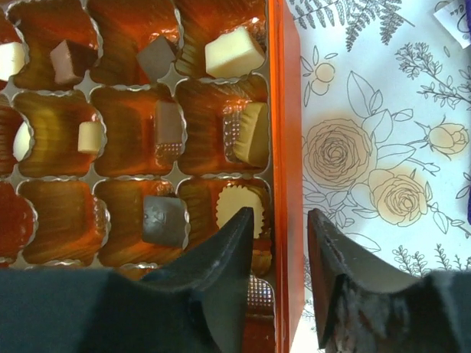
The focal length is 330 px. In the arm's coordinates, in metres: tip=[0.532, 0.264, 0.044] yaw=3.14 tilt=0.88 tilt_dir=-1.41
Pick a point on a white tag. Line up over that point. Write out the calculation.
White tag: at (451, 15)
Going straight down, the gripper lands at: (280, 215)
Offset right in the picture ≈ 0.081 m
Offset up in the picture ≈ 0.096 m
Picture right, in the arm's axes = (cos(yaw), sin(yaw)) = (cos(3.14), sin(3.14)) = (-1.000, 0.002)
Picture up, in the arm's axes = (-sin(yaw), cos(yaw)) = (-0.002, -1.000)
Move = offset right · picture right + offset up · picture up = 0.081 · (-1.000, 0.002) + 0.096 · (-0.002, -1.000) = (-0.081, -0.096) m
Goal = tip + move = (0.532, 0.264) + (-0.081, -0.096) = (0.451, 0.168) m
Length of the move = √((-0.081)² + (-0.096)²) = 0.126 m
Lined up already (within 0.02 m)? 0.126 ≥ 0.02, so no
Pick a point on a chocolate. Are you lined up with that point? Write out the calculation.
Chocolate: at (74, 57)
Going straight down, the gripper lands at: (280, 215)
Offset right in the picture ≈ -0.103 m
Offset up in the picture ≈ 0.077 m
Picture right, in the arm's axes = (cos(yaw), sin(yaw)) = (cos(3.14), sin(3.14)) = (-1.000, 0.002)
Picture up, in the arm's axes = (-sin(yaw), cos(yaw)) = (-0.002, -1.000)
Move = offset right · picture right + offset up · picture up = -0.103 · (-1.000, 0.002) + 0.077 · (-0.002, -1.000) = (0.103, -0.077) m
Goal = tip + move = (0.532, 0.264) + (0.103, -0.077) = (0.635, 0.187) m
Length of the move = √(0.103² + (-0.077)²) = 0.129 m
Lined up (within 0.02 m)? 0.129 ≥ 0.02, so no
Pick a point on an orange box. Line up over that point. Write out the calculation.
Orange box: at (112, 23)
Going straight down, the gripper lands at: (280, 215)
Offset right in the picture ≈ -0.082 m
Offset up in the picture ≈ 0.093 m
Picture right, in the arm's axes = (cos(yaw), sin(yaw)) = (cos(3.14), sin(3.14)) = (-1.000, 0.002)
Picture up, in the arm's axes = (-sin(yaw), cos(yaw)) = (-0.002, -1.000)
Move = offset right · picture right + offset up · picture up = -0.082 · (-1.000, 0.002) + 0.093 · (-0.002, -1.000) = (0.082, -0.093) m
Goal = tip + move = (0.532, 0.264) + (0.082, -0.093) = (0.614, 0.171) m
Length of the move = √(0.082² + (-0.093)²) = 0.124 m
Lined up already (within 0.02 m)? 0.124 ≥ 0.02, so no
